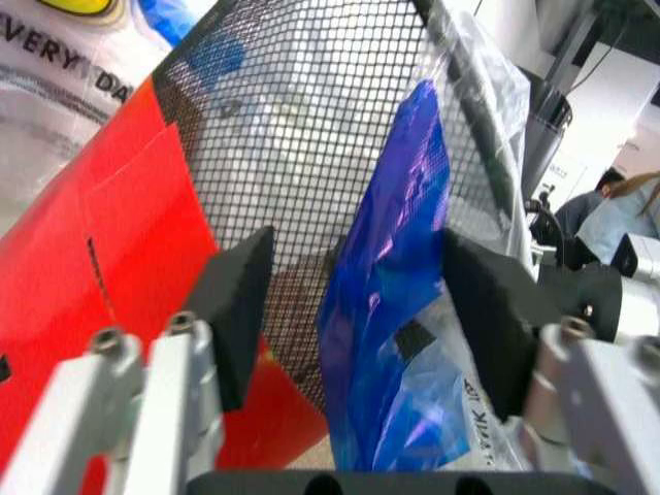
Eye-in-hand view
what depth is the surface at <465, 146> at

5.6 in

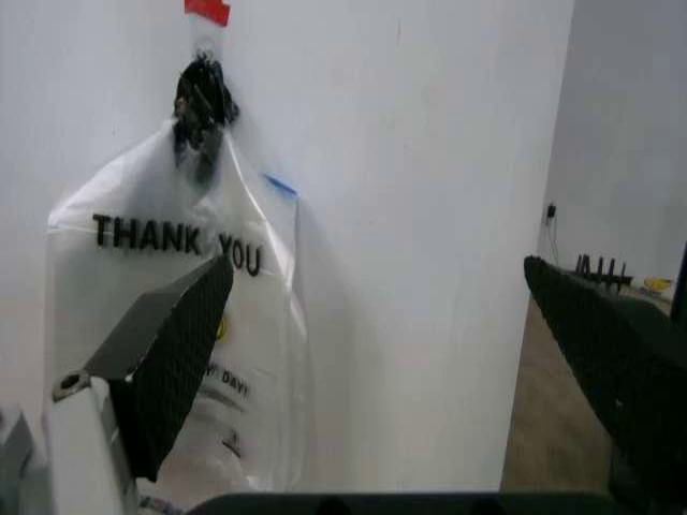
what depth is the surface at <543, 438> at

40.8 in

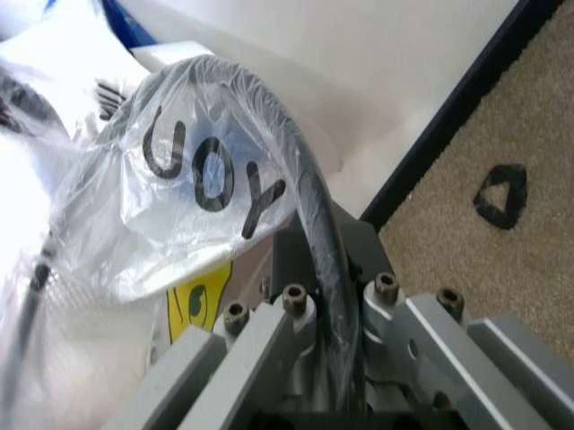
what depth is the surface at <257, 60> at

14.0 in

